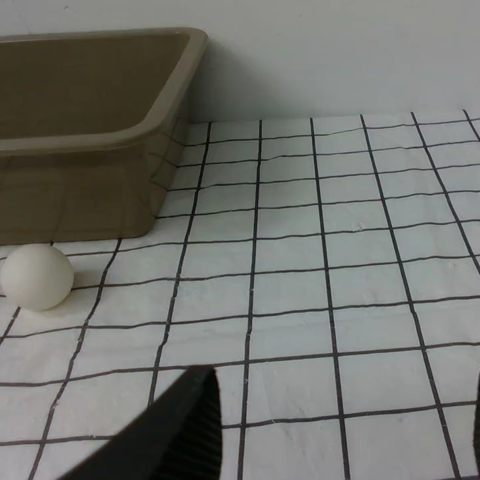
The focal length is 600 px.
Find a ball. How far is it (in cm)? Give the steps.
Location: (37, 272)
Edge pixels: (21, 307), (52, 246)
Apparent span = √((52 − 21)² + (307 − 246)²) = 68 px
Real span ≈ 3.9 cm
Distance = focal length × real span / apparent span = 600 × 3.9 / 68 = 34.4 cm
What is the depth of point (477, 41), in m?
0.537
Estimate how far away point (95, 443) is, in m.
0.287
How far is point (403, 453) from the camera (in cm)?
27.2
